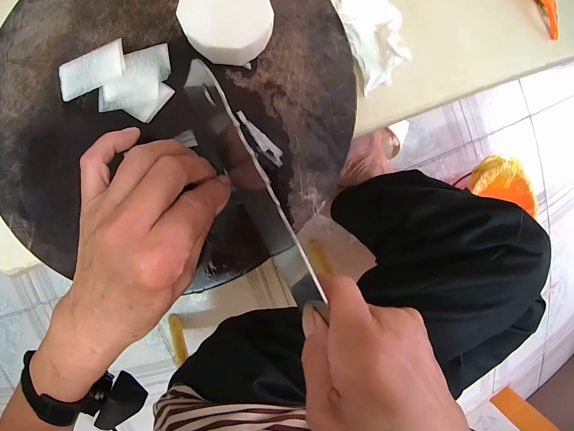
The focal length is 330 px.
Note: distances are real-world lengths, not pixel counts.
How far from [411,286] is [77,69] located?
1.076 feet

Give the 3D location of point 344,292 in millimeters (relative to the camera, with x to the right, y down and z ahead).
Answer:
(28, 35, 152)

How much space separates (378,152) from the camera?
53.3 cm

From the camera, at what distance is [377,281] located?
1.163ft

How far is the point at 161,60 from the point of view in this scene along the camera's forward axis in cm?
19.0

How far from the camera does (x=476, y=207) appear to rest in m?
0.296

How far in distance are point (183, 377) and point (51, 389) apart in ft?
0.586

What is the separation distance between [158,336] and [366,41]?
29.94 inches

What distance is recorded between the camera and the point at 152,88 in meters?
0.193

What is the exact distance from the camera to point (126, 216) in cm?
14.8

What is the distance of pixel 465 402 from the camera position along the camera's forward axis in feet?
3.145

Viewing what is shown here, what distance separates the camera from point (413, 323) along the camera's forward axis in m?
0.149

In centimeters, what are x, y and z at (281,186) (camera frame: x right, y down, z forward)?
(-0.3, -1.9, 22.3)

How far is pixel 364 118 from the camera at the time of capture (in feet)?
0.880

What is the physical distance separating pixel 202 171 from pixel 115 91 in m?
0.088

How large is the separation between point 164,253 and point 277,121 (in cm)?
11.9

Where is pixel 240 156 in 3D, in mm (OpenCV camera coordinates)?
(-30, -39, 217)
